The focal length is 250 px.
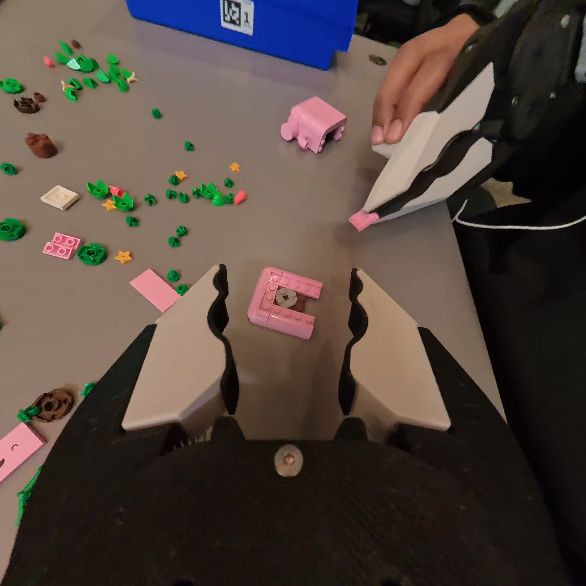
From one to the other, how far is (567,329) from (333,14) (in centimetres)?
42.1

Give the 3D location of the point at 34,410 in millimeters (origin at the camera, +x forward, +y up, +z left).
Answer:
(125, -60, 131)

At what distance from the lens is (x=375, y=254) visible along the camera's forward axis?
0.746 feet

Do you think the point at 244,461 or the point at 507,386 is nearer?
the point at 244,461

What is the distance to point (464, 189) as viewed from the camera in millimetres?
186

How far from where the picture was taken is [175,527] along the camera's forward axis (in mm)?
41

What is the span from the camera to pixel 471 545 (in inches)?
1.57

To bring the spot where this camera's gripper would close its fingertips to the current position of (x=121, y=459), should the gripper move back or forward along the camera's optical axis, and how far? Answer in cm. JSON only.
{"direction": "back", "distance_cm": 9.9}

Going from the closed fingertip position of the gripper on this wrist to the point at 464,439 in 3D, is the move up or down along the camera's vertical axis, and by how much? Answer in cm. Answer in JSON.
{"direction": "down", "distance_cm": 4.9}

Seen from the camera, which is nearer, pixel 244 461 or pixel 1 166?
pixel 244 461

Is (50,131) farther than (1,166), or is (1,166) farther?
(50,131)

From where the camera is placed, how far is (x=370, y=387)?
0.069 metres

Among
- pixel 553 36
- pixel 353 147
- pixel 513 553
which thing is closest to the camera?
pixel 513 553

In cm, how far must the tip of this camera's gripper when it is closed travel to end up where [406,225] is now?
16.4

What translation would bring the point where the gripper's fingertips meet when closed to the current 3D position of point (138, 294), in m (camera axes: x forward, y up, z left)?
(0.014, -0.015, 0.105)

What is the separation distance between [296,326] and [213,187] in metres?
0.141

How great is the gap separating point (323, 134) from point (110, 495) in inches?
11.68

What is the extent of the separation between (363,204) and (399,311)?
0.612 ft

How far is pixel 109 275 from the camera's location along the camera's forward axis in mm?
168

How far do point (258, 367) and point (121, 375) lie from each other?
0.098 meters

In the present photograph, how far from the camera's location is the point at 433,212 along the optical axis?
0.896ft

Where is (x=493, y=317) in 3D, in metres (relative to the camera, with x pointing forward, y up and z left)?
(0.212, -0.021, -0.173)

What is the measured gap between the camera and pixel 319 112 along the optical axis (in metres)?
0.260

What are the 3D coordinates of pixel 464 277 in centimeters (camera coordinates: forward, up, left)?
(23.8, 1.5, -16.6)

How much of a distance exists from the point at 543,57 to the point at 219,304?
239 mm

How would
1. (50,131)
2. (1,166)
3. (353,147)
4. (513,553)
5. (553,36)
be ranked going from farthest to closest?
1. (353,147)
2. (50,131)
3. (1,166)
4. (553,36)
5. (513,553)

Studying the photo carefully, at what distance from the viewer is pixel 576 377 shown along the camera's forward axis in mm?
168
